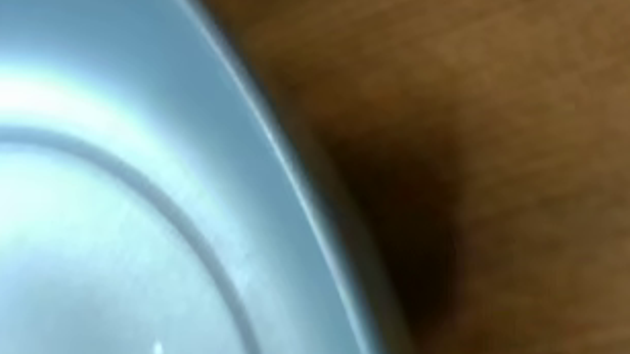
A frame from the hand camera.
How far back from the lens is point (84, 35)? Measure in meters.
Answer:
It's 0.118 meters away.
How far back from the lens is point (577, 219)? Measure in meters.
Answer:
Roughly 0.095 meters from the viewpoint.
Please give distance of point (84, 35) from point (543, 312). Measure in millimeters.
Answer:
About 87 millimeters.
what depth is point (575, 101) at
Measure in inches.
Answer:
Around 3.8 inches.
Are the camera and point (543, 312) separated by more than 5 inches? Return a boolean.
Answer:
False
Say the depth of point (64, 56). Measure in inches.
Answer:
4.8 inches.
